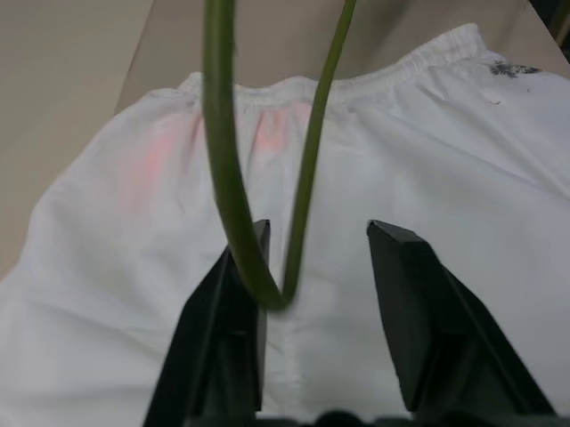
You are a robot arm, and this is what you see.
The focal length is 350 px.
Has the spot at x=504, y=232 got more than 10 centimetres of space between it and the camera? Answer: Yes.
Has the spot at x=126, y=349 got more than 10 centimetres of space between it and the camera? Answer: Yes.
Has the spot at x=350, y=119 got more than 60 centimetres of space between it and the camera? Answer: No.
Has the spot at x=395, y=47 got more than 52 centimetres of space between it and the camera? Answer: No.
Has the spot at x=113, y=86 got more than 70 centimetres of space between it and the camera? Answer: No.
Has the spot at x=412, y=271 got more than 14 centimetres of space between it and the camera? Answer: No.
